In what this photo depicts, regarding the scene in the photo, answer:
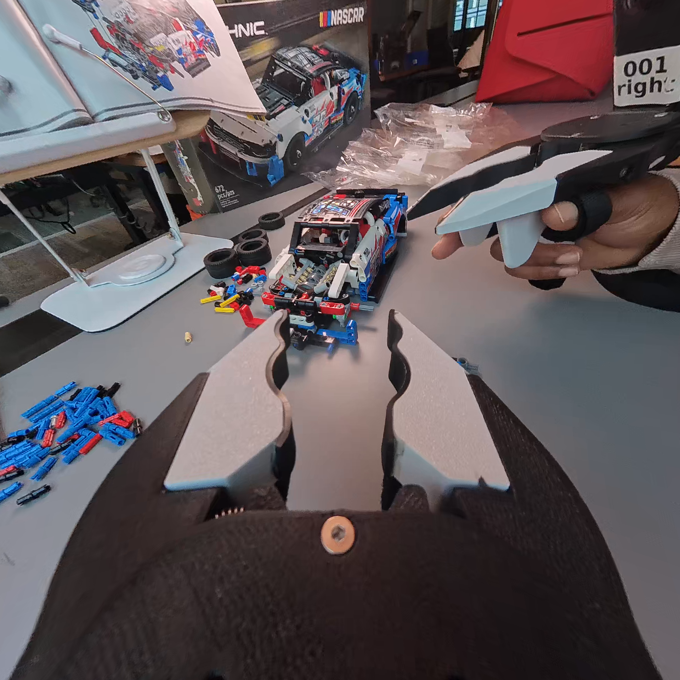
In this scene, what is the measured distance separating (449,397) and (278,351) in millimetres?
59

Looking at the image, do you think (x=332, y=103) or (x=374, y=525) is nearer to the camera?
(x=374, y=525)

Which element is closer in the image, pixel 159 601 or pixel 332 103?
pixel 159 601

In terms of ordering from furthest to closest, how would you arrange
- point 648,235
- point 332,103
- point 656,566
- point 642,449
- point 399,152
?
point 332,103 → point 399,152 → point 648,235 → point 642,449 → point 656,566

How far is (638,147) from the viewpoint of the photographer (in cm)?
15.6

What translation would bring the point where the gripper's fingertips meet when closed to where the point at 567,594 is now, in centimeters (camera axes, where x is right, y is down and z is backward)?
(3.7, 5.6, 10.6)

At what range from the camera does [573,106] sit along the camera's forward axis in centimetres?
70.6

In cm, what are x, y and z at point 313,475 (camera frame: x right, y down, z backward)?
(-1.6, 8.6, -18.0)

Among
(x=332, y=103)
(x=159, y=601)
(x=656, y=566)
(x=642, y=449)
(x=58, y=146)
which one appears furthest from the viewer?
(x=332, y=103)

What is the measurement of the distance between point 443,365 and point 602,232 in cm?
20.3

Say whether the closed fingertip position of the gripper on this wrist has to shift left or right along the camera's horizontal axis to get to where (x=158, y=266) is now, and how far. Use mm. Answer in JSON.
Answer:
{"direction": "left", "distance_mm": 253}

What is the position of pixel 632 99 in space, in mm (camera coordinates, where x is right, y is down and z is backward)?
(192, -158, -188)

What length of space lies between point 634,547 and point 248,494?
0.189m

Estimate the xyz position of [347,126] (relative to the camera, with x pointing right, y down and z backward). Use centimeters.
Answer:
(1.7, -45.0, -60.2)

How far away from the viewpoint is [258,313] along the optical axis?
310 millimetres

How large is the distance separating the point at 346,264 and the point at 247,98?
0.341 metres

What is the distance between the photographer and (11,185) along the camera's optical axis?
1.168 meters

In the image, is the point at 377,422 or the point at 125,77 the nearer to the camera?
the point at 377,422

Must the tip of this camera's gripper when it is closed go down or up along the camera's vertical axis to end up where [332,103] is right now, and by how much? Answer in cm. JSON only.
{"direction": "up", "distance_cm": 45.0}

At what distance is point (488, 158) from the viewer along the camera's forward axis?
20.9 centimetres

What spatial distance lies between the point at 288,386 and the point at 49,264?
313.0 cm

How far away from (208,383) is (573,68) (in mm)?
1045

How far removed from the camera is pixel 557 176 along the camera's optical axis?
0.156 metres

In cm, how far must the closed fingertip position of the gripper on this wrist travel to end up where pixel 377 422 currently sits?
9.1

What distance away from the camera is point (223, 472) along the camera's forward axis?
0.064 metres

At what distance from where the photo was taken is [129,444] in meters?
0.212

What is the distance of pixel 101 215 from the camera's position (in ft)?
10.053
